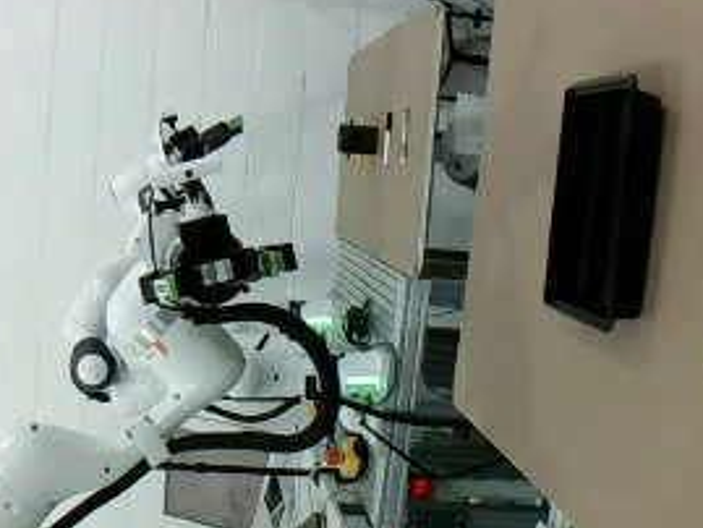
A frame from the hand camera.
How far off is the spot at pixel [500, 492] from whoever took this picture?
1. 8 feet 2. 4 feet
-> 1
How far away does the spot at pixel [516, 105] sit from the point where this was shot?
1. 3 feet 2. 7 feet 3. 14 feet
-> 1
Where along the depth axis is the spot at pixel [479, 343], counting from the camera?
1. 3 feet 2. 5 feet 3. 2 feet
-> 1
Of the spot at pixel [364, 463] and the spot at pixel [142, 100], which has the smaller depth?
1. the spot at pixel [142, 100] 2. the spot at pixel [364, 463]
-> 2
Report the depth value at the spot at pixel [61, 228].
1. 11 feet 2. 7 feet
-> 1
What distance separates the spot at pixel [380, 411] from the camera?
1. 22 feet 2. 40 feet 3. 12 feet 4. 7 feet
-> 4
